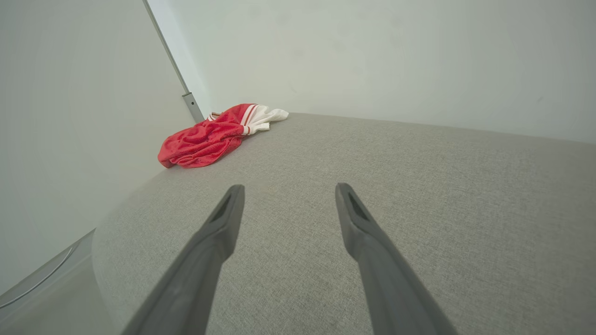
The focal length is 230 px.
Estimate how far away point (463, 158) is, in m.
0.27
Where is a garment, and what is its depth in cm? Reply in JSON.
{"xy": [195, 147], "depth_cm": 43.6}
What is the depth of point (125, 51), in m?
0.82
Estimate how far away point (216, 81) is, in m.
0.97
